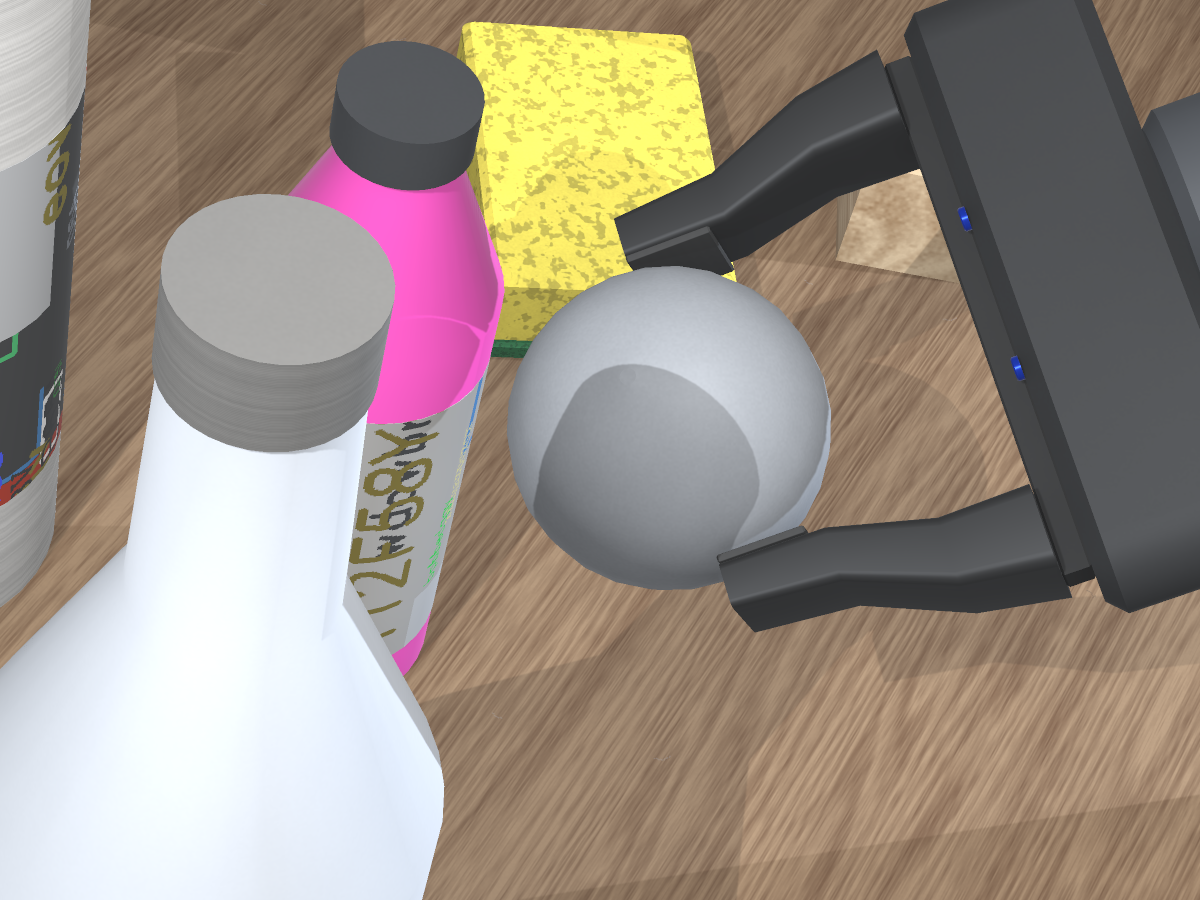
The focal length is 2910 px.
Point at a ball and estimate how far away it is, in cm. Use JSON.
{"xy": [667, 426], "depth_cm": 56.7}
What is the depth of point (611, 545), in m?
0.580
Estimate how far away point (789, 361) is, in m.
0.581
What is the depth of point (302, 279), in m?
0.373
